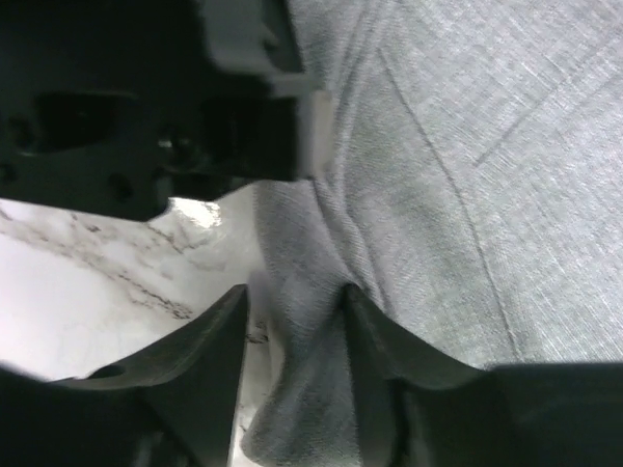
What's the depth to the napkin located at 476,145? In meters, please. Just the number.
0.145
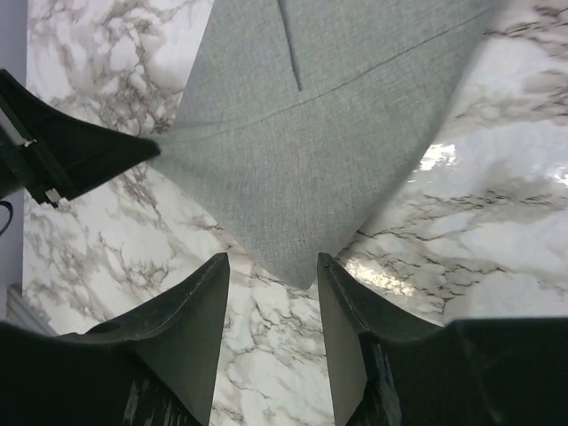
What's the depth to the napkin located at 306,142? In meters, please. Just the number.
0.279
